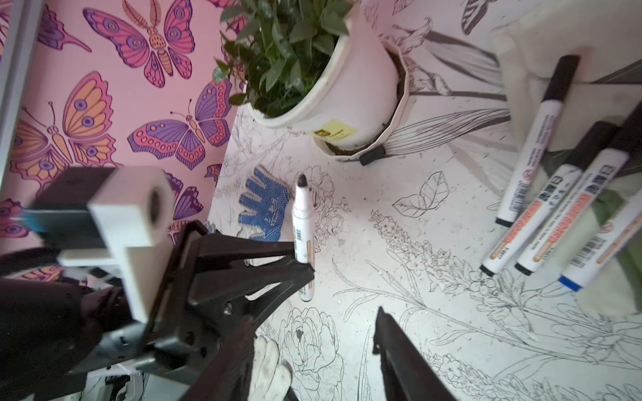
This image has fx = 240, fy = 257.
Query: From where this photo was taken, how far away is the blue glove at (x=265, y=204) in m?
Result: approx. 0.469m
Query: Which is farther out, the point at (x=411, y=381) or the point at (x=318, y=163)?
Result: the point at (x=318, y=163)
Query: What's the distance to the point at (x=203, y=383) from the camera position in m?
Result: approx. 0.063m
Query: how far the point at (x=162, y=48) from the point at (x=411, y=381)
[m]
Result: approx. 0.732m
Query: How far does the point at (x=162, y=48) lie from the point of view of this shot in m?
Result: approx. 0.541m
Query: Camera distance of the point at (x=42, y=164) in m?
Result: approx. 0.468m
